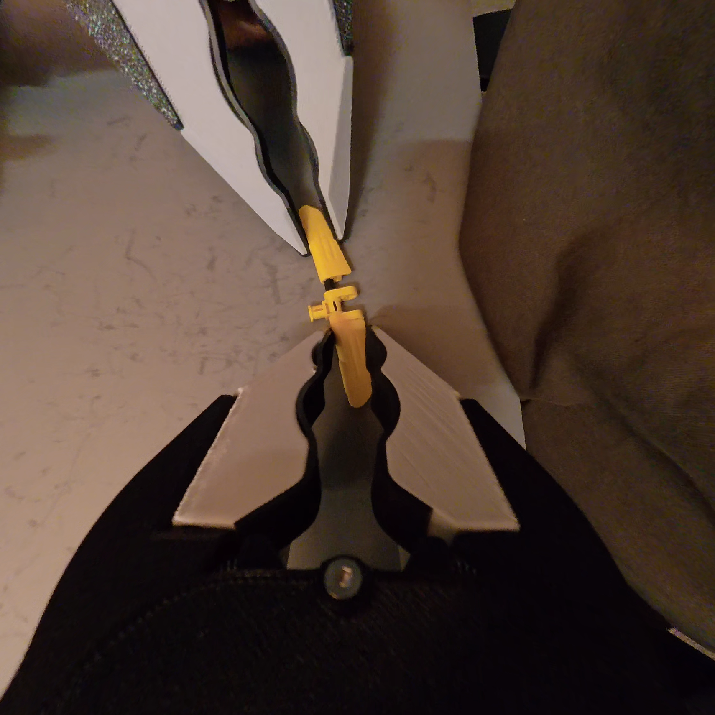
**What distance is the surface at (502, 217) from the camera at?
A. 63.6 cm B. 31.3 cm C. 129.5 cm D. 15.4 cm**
D. 15.4 cm

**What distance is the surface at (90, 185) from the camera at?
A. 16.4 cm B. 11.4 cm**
A. 16.4 cm

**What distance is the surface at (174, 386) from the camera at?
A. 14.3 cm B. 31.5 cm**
A. 14.3 cm

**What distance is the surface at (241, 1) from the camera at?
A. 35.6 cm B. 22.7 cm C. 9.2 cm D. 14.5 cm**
D. 14.5 cm

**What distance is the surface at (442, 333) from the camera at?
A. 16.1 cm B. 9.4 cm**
A. 16.1 cm

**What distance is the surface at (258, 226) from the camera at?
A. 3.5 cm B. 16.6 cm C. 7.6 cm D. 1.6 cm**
B. 16.6 cm

